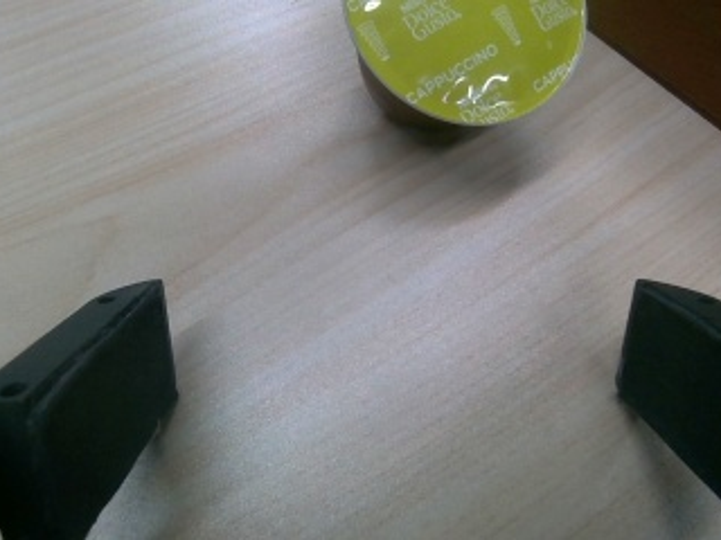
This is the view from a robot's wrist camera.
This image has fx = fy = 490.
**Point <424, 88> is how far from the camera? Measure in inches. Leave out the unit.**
4.0

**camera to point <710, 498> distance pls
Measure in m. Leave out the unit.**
0.090

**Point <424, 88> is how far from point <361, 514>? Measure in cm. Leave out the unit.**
8.6

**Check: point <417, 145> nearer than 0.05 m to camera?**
no

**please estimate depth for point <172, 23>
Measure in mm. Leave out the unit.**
150

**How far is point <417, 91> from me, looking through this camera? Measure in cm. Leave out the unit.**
10.1

